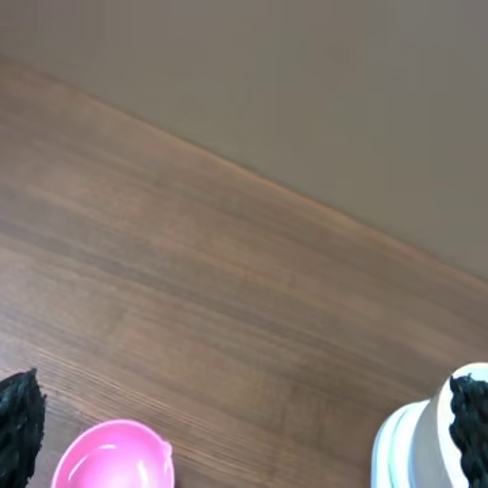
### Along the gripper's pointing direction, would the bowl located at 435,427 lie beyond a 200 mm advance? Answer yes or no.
no

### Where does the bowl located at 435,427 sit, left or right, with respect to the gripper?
right

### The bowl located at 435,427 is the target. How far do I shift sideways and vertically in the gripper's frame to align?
right 122 mm / down 170 mm

